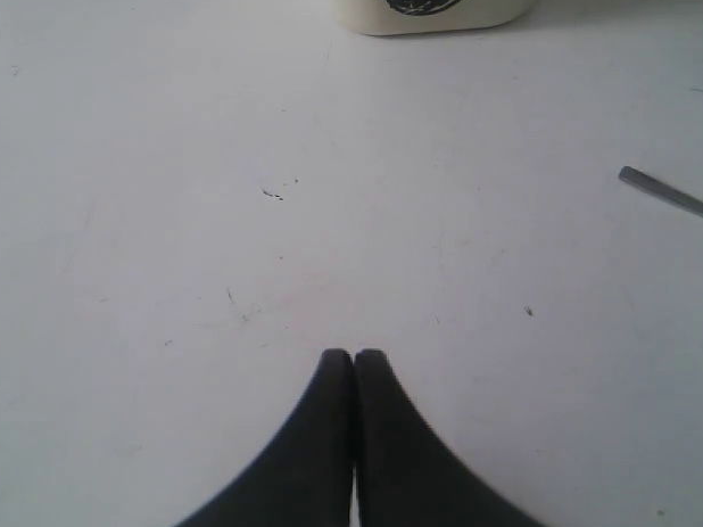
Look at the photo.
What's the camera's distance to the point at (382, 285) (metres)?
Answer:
It's 0.268 metres away.
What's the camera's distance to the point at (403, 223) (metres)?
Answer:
It's 0.293 metres away.
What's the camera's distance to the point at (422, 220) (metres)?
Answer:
It's 0.294 metres away.
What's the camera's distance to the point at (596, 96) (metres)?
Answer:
It's 0.350 metres away.
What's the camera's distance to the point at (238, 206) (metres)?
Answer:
It's 0.309 metres away.
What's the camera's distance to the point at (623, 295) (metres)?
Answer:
It's 0.256 metres away.
